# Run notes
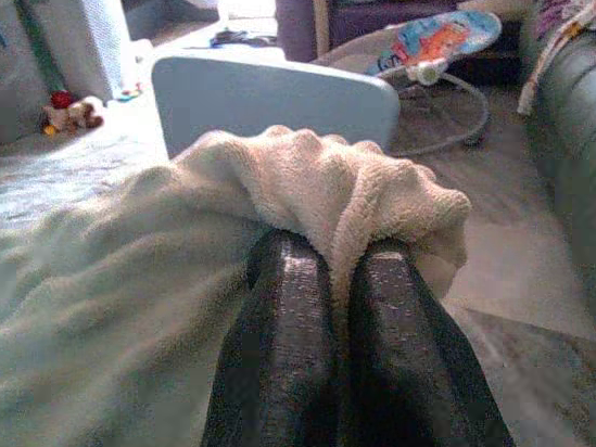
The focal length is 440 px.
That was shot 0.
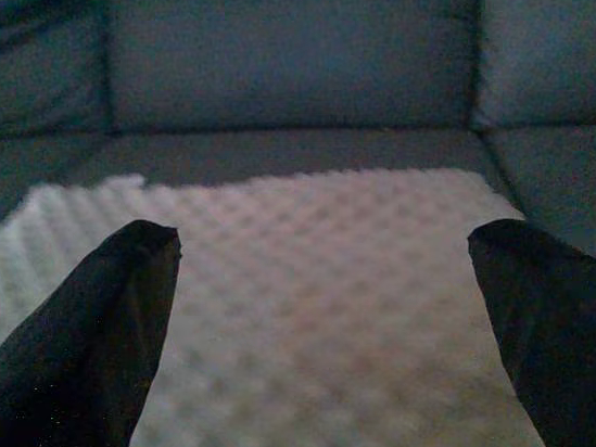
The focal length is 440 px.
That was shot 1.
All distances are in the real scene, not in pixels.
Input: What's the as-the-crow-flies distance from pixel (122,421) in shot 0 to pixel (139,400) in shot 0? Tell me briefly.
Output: Approximately 0.5 cm.
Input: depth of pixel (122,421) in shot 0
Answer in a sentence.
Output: Pixel (122,421) in shot 0 sits about 8.8 cm away.
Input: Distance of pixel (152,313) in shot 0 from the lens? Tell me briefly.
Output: About 10.5 cm.
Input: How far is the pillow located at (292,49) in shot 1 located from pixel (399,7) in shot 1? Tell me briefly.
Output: Roughly 14.3 cm in a straight line.
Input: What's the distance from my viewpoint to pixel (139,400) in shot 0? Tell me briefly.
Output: 9.0 cm or so.
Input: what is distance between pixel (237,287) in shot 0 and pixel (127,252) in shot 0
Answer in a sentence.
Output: It comes to 2.9 cm.
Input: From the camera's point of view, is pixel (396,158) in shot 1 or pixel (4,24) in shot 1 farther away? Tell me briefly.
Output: Farther: pixel (4,24) in shot 1
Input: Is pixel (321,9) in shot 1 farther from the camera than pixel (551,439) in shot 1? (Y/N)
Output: Y
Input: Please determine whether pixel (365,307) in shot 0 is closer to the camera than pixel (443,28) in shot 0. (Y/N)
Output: Y
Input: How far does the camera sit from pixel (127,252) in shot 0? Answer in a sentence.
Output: It's 11.0 cm away.
